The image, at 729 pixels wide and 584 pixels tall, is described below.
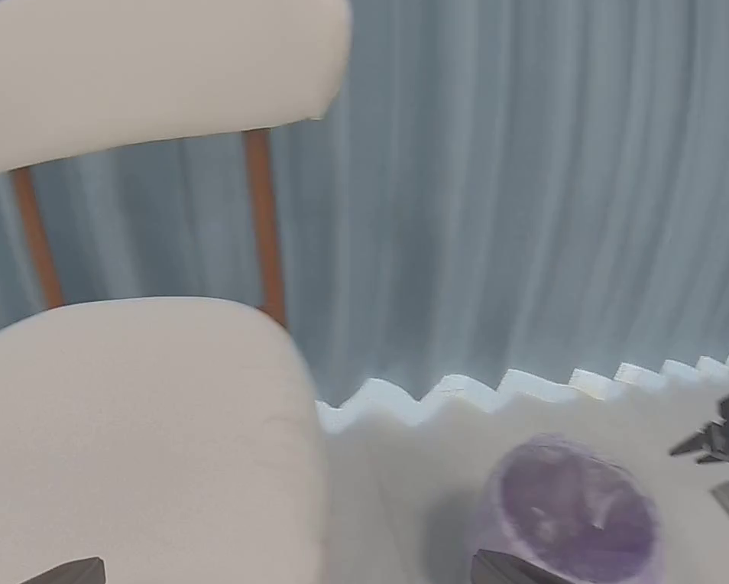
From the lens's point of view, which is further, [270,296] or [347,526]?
[347,526]

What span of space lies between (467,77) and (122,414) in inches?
27.51

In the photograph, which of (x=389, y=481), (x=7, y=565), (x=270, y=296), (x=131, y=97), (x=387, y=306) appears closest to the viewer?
(x=7, y=565)

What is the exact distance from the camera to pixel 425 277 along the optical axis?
0.820 meters

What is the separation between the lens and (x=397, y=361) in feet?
3.022

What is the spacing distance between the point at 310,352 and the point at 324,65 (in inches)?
24.78

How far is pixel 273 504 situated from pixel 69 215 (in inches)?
25.25

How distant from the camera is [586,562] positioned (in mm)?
360

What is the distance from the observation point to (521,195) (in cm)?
82.6

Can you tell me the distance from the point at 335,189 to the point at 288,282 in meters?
0.231

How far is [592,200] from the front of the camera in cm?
86.6

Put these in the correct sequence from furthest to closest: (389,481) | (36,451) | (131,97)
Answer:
(389,481) > (131,97) > (36,451)

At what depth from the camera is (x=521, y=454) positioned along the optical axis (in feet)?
1.637

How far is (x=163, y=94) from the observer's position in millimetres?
305

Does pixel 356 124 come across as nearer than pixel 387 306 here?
Yes

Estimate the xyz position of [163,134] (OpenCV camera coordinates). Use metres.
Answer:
(-0.179, -0.154, 0.335)

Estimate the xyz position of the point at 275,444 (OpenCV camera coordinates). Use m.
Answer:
(-0.051, 0.090, 0.219)

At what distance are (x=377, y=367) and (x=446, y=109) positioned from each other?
57.8 cm

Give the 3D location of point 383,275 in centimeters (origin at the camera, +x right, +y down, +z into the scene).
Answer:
(4.0, -3.5, 85.9)

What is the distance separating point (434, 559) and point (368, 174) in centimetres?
67.3

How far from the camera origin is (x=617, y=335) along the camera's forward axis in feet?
3.382

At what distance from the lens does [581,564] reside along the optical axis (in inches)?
14.00

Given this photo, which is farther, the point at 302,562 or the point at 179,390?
the point at 179,390
